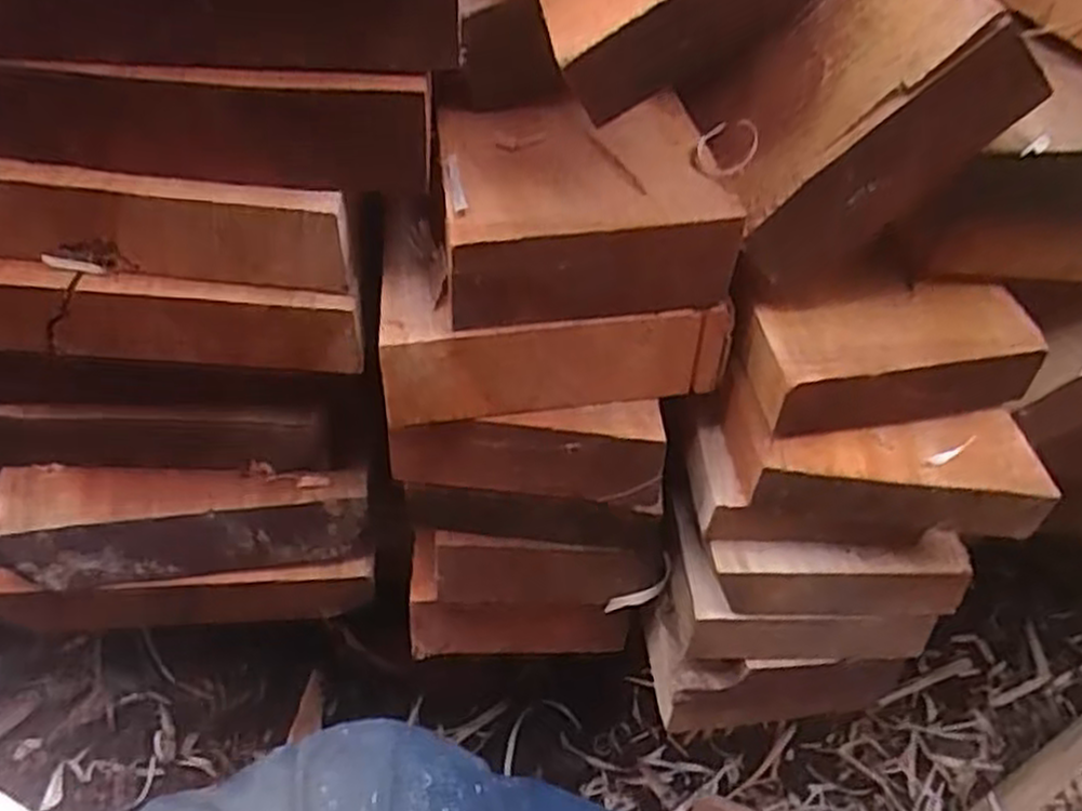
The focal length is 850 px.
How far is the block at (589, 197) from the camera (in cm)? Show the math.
Edge pixels: (444, 211), (744, 211)
Real size ≈ 13.3 cm
Apparent size = 744 - 444 = 300 px
Distance from the camera = focal length * real size / apparent size = 850 * 13.3 / 300 = 37.7 cm
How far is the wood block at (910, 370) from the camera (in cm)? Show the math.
Edge pixels: (746, 374), (1042, 335)
Real size ≈ 13.3 cm
Apparent size = sqrt((1042 - 746)^2 + (374 - 335)^2) = 299 px
Distance from the camera = focal length * real size / apparent size = 850 * 13.3 / 299 = 37.8 cm
